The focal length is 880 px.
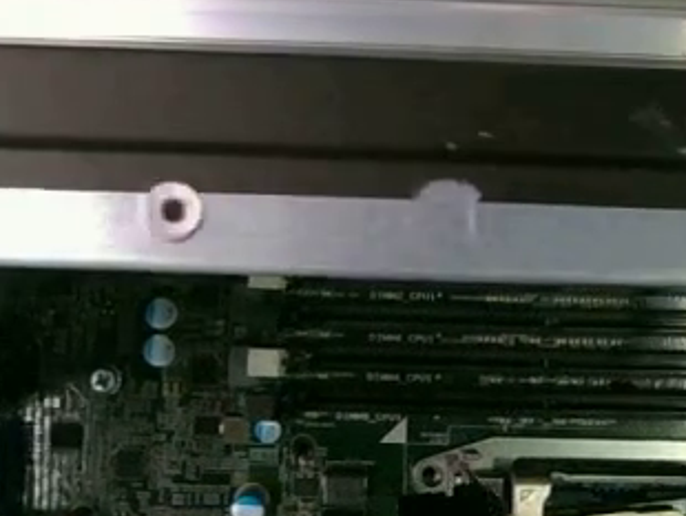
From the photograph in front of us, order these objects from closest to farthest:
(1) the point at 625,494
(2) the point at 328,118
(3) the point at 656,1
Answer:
(2) the point at 328,118 → (1) the point at 625,494 → (3) the point at 656,1

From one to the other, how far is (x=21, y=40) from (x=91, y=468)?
121mm

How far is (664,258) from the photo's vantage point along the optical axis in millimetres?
73

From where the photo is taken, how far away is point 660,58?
248mm

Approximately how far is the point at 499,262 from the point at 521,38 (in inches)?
7.48

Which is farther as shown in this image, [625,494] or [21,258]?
[625,494]

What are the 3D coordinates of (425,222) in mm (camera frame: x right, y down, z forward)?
(7, -3, 73)

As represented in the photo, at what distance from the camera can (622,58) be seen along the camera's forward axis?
248mm

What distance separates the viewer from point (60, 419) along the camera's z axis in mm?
225

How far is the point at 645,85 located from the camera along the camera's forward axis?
7.1cm

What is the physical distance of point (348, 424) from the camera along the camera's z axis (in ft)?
0.734

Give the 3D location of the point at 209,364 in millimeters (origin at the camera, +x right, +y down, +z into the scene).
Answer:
(-33, 26, 224)

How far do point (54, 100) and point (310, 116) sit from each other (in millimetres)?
21

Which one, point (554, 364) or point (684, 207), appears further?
point (554, 364)

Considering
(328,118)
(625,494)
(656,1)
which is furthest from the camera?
(656,1)

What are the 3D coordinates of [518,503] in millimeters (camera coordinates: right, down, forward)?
(42, 59, 213)

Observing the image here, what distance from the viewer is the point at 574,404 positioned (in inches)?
8.69

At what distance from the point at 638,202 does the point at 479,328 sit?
15.0 cm

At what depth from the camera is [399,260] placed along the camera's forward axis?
0.074 metres

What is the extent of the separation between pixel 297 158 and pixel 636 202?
0.029m

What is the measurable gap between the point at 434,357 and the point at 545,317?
0.029 meters

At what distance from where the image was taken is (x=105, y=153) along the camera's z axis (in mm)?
74
